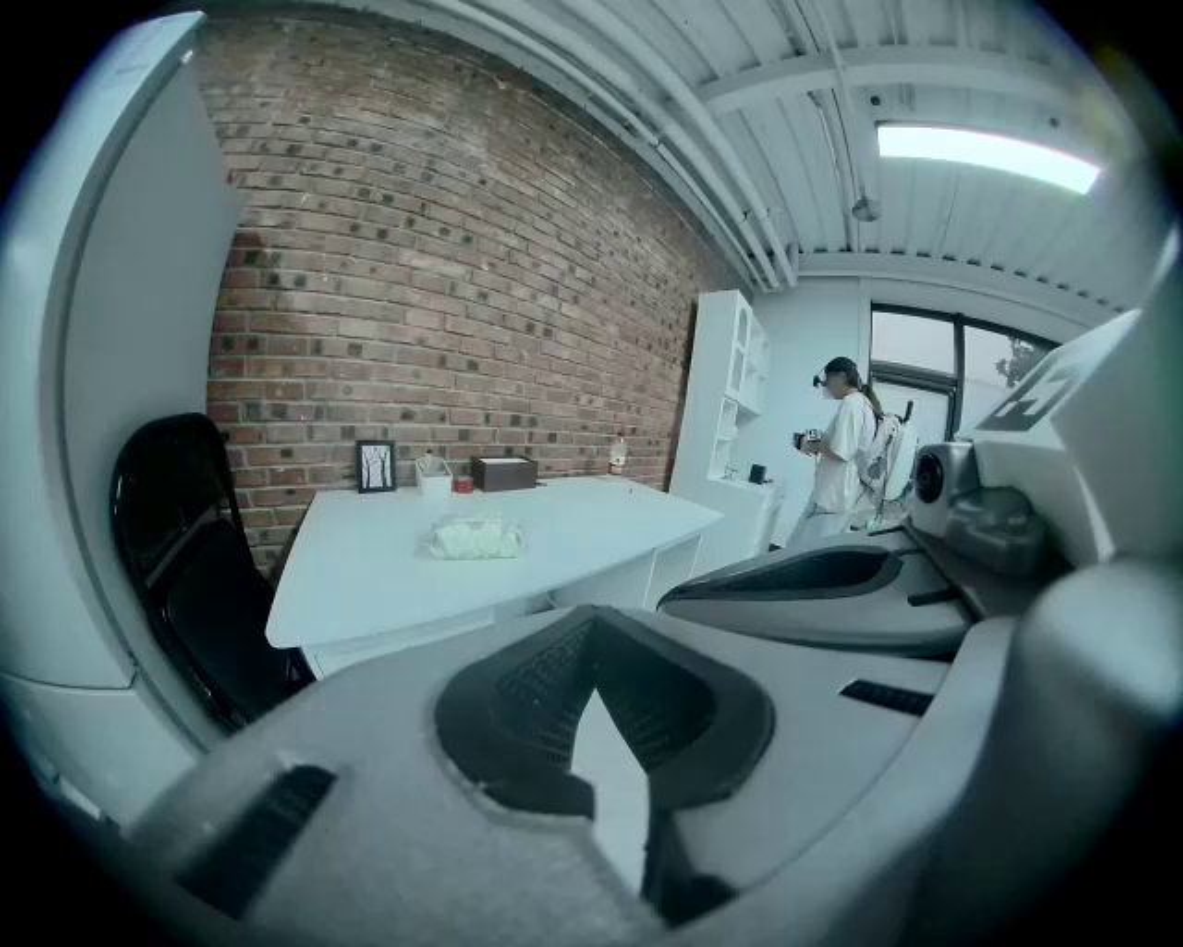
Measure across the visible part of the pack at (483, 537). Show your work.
Physical span ≈ 17.5 cm
Edges: (427, 537), (524, 537)
Span in pixels = 524 - 427 = 97 px
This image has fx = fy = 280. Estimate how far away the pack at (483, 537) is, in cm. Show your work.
Depth = focal length · physical span / span in pixels = 280 · 17.5 / 97 = 50.5 cm
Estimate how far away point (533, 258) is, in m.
0.87
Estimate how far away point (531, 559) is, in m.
0.52
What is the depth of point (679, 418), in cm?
178.7
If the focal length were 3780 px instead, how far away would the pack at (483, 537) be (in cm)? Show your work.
Depth = focal length · physical span / span in pixels = 3780 · 17.5 / 97 = 682.0 cm
